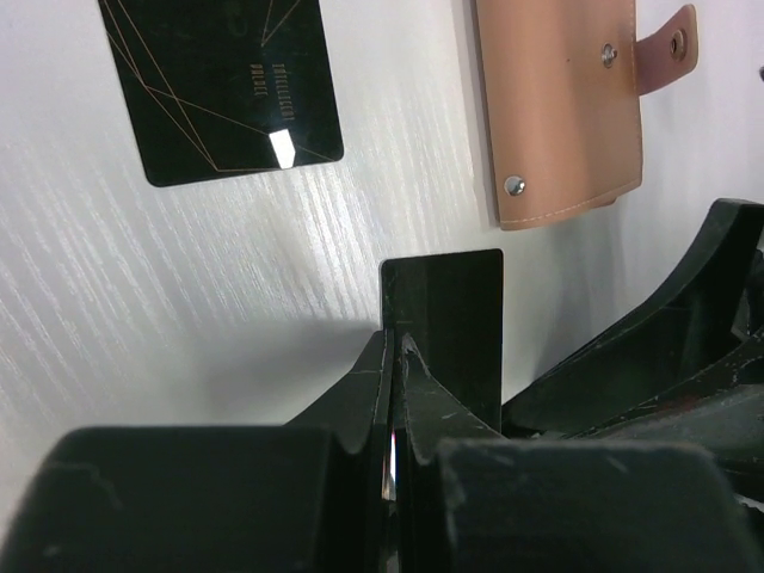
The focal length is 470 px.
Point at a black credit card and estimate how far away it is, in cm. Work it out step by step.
Position in the image: (227, 78)
Edges: (124, 95), (327, 63)
Size in the image = sqrt((327 - 124)**2 + (95 - 63)**2) = 206 px
True size ~ 5.3 cm
Depth = focal length * true size / size in the image = 470 * 5.3 / 206 = 12.1 cm
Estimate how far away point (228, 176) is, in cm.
12.0
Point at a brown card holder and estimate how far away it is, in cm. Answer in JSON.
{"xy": [568, 68], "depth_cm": 15.7}
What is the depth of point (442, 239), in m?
0.160
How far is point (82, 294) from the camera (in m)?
0.107
